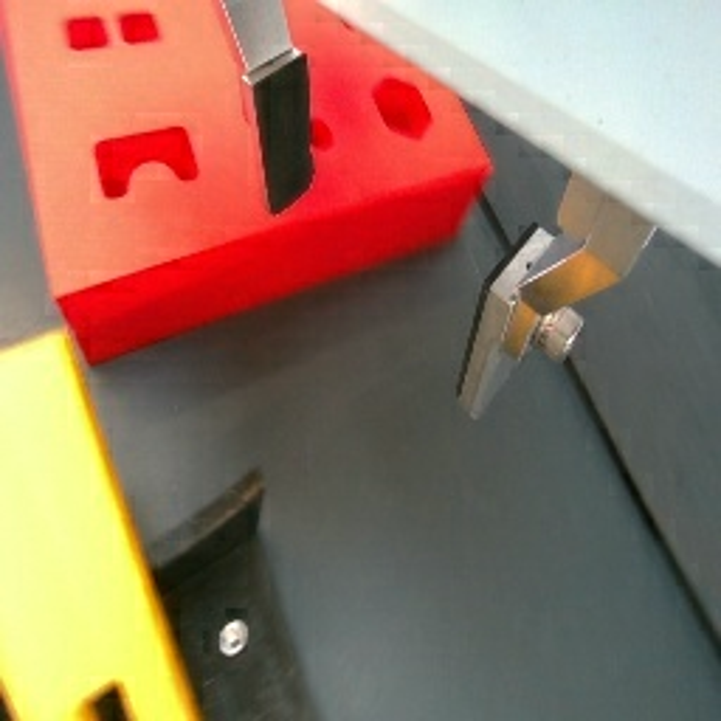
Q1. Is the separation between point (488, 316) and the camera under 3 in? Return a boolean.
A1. False

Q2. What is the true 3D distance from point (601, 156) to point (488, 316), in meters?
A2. 0.05 m

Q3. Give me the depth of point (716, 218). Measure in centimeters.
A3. 6 cm

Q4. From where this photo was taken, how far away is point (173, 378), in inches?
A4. 9 in

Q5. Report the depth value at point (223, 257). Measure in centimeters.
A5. 20 cm

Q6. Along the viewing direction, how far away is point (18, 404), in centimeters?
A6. 11 cm

